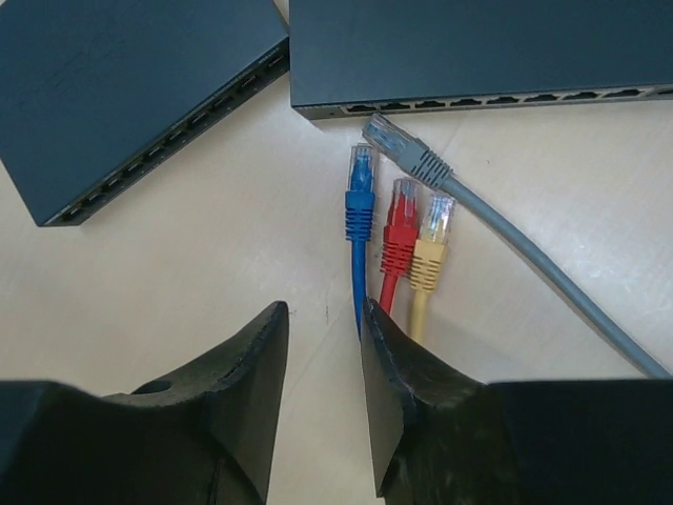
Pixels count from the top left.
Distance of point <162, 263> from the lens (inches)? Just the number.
8.8
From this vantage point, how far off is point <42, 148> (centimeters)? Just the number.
20.2
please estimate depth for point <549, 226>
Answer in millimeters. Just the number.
183
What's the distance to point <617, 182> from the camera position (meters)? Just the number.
0.176
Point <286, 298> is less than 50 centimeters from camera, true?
Yes.
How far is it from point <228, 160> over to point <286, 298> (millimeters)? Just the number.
76
